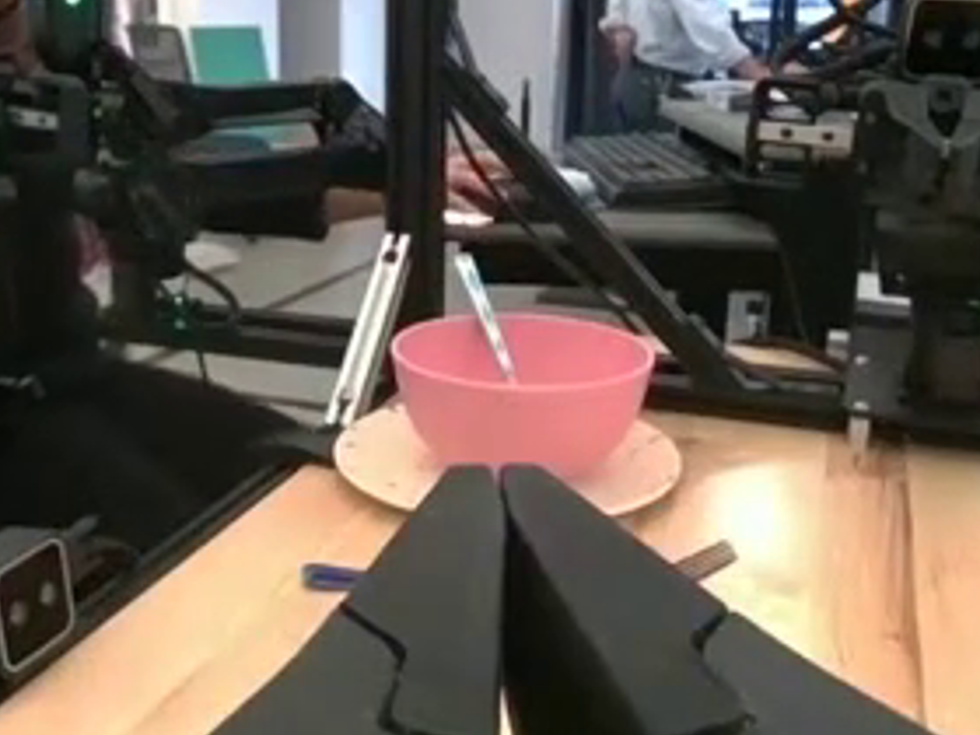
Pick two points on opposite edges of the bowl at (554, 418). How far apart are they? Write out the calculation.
Physical size ≈ 13.4 cm
Opposite edges: (397, 380), (637, 402)
Size in pixels = √((637 − 397)² + (402 − 380)²) = 241 px
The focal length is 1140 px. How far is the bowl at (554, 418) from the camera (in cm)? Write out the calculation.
Distance = focal length × physical size ÷ size in pixels = 1140 × 13.4 ÷ 241 = 63.4 cm
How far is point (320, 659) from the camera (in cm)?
6.7
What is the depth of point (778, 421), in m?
0.766
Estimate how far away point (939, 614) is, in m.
0.519
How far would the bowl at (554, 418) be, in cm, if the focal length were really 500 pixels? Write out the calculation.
Distance = focal length × physical size ÷ size in pixels = 500 × 13.4 ÷ 241 = 27.8 cm
